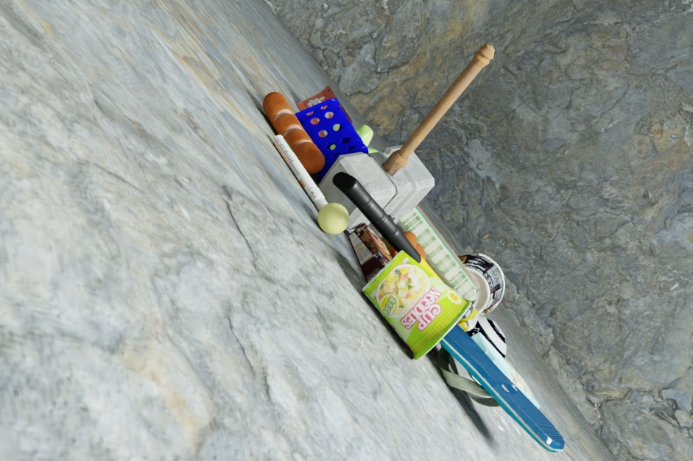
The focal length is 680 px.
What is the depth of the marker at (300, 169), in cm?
94.0
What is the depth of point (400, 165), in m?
0.903
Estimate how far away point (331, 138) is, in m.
1.036
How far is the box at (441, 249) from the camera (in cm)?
126.5
